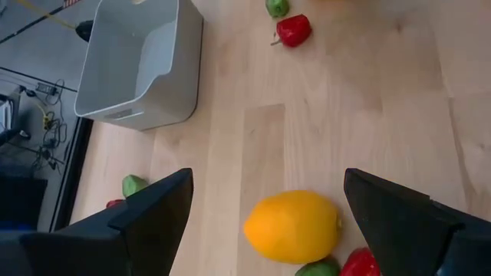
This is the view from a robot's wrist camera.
Which way, and how far, should the hand shift sideways to be centered on the yellow lemon-sized fruit? Use centimetres.
right 2.0 centimeters
Suppose you drive the end effector forward by 11 centimeters. Would you still come up short of the yellow lemon-sized fruit? Yes or no?
no
As viewed from the wrist camera, by how much is the yellow lemon-sized fruit above or below the gripper's line? Use centimetres.
down 6.3 centimeters
